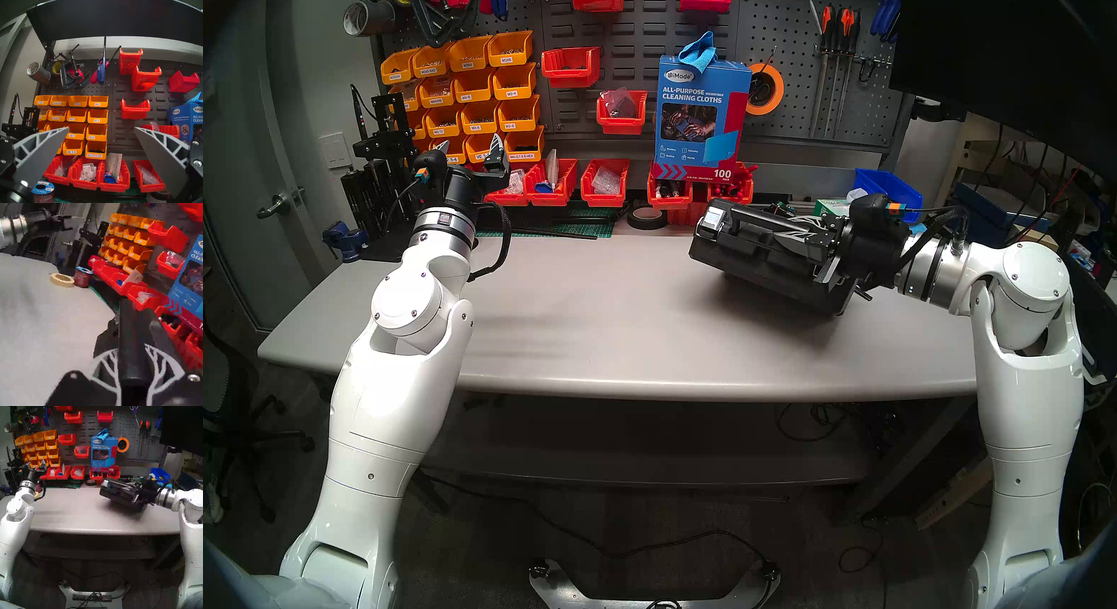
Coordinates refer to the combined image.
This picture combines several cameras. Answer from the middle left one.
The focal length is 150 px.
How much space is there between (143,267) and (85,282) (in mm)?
319

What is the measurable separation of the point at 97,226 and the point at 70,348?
53.99 inches

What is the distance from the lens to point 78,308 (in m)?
0.58

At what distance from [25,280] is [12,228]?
0.31 metres

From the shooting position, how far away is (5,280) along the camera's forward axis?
586 mm

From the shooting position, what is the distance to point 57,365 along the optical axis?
1.062 feet

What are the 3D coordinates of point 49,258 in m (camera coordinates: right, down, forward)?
(-0.771, -0.672, 2.248)

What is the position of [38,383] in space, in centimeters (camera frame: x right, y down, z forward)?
(-12.1, 14.5, 27.2)

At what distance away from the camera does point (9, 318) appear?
0.41 meters

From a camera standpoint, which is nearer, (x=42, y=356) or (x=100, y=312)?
(x=42, y=356)

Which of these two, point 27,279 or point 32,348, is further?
point 27,279

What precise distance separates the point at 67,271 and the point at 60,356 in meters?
0.70

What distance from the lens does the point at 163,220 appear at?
672mm

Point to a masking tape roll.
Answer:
(62, 279)

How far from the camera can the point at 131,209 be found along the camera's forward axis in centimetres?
87.5

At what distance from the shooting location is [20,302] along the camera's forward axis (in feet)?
1.61

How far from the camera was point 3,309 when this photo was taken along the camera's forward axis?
42.8 centimetres

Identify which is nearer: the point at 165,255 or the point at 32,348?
the point at 32,348
